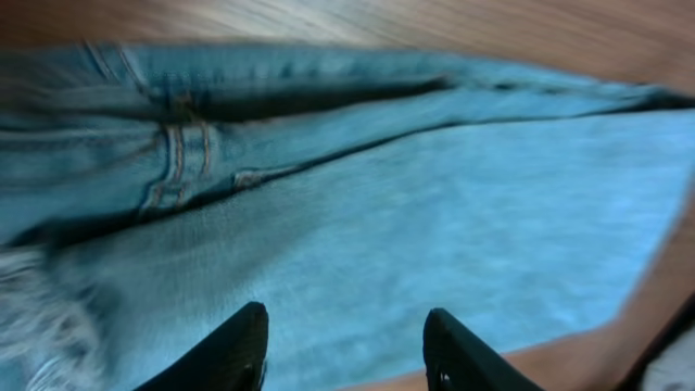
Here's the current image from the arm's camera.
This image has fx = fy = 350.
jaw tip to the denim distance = 4 inches
